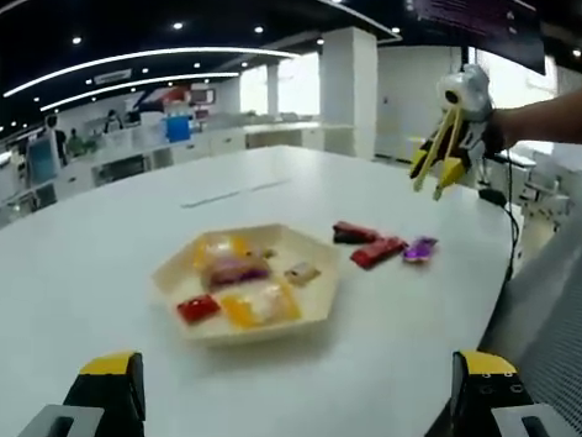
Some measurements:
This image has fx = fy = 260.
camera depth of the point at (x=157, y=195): 66.7 cm.
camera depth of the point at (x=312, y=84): 526.9 cm.
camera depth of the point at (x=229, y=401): 16.1 cm.
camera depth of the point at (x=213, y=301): 25.4 cm.
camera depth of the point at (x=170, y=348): 20.8 cm.
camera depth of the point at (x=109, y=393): 5.7 cm.
